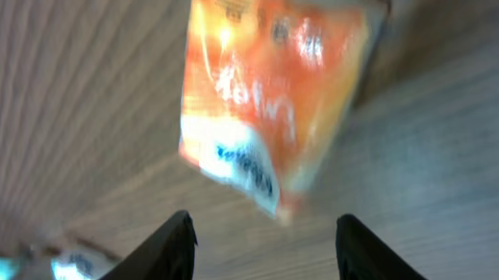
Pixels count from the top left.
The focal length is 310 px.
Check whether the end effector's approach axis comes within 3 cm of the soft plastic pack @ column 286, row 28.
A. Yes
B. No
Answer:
B
